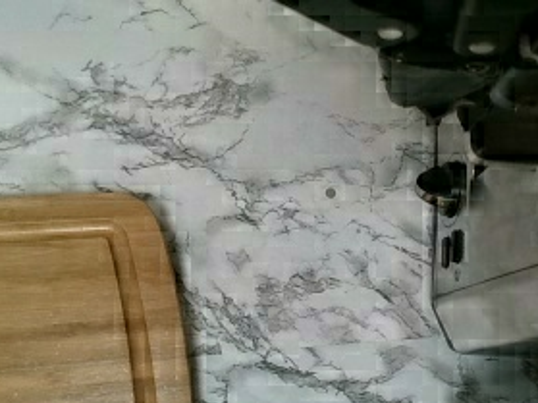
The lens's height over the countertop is 32.7cm.
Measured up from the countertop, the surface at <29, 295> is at 1.9cm.
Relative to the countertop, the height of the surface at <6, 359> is 1.9cm.
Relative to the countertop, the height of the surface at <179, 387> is 1.9cm.
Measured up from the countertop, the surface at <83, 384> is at 1.9cm.
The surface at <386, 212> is 0.0cm above the countertop.
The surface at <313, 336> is 0.0cm above the countertop.
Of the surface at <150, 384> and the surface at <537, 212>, the surface at <537, 212> is higher.
